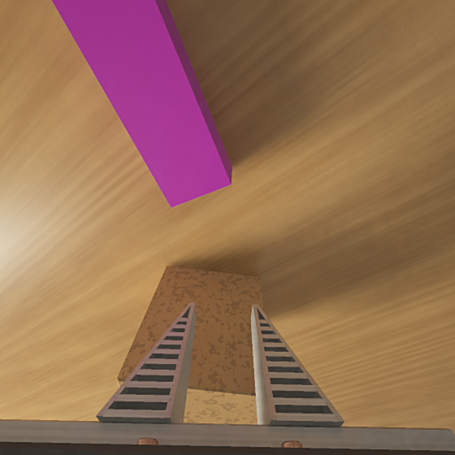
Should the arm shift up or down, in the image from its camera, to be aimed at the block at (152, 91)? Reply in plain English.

The gripper, to aim squarely at the block at (152, 91), must move in the image up.

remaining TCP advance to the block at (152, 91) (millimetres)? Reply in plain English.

Projected onto the approach axis, the distance from the fingertips to the block at (152, 91) comes to 32mm.

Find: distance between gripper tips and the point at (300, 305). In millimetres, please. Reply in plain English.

From the fingertips, the distance to the point at (300, 305) comes to 102mm.

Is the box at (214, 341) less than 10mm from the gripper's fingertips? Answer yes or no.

no

